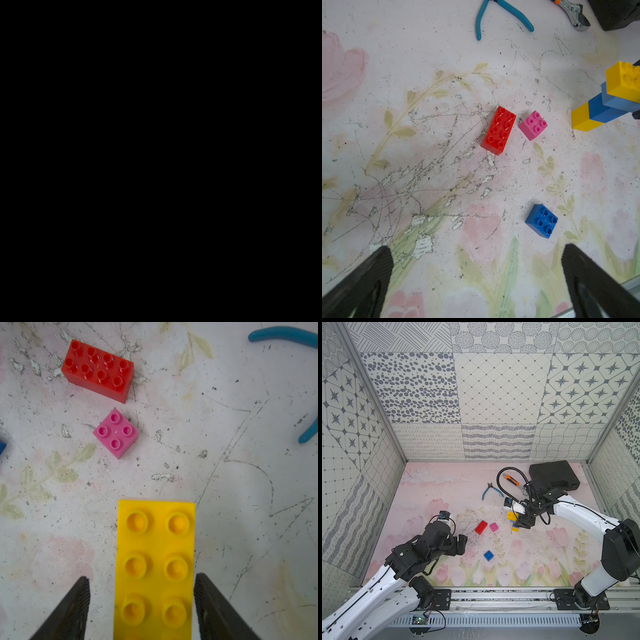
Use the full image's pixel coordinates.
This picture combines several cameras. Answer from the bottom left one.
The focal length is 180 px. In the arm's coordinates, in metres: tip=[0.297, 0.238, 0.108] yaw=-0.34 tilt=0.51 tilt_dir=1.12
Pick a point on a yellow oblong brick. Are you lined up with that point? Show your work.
Yellow oblong brick: at (154, 570)
Spot straight below the gripper: (141, 585)
Error right in the picture: about 0.004 m
Error up in the picture: about 0.016 m
Picture right, in the arm's axes = (cos(yaw), sin(yaw)) = (cos(-0.34), sin(-0.34)) = (0.943, -0.333)
Picture up, in the arm's axes = (-sin(yaw), cos(yaw)) = (0.333, 0.943)
Move = error right * picture right + error up * picture up = 0.004 * (0.943, -0.333) + 0.016 * (0.333, 0.943) = (0.009, 0.014) m
Target = tip + move = (0.297, 0.238) + (0.009, 0.014) = (0.306, 0.252) m
Length of the move = sqrt(0.009^2 + 0.014^2) = 0.017 m
Lined up (within 0.02 m)? 0.017 < 0.02, so yes
